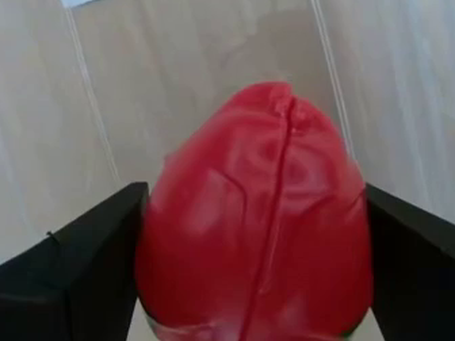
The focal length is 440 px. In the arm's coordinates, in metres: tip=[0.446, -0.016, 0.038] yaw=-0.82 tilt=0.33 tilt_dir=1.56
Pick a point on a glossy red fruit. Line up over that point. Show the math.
Glossy red fruit: pixel (252, 265)
Going straight down, the gripper lands at: (244, 198)
Gap right in the image: about 0.007 m
Gap up in the image: about -0.001 m
Image right, in the arm's axes = (cos(yaw), sin(yaw)) = (cos(-0.82), sin(-0.82)) = (0.682, -0.731)
Image up, in the arm's axes = (-sin(yaw), cos(yaw)) = (0.731, 0.682)
Move = gap right * image right + gap up * image up = 0.007 * (0.682, -0.731) + (-0.001) * (0.731, 0.682) = (0.004, -0.006) m
Target = tip + move = (0.446, -0.016) + (0.004, -0.006) = (0.450, -0.022) m
Length of the move = sqrt(0.004^2 + (-0.006)^2) = 0.007 m
Lined up already (within 0.02 m)? 0.007 < 0.02, so yes
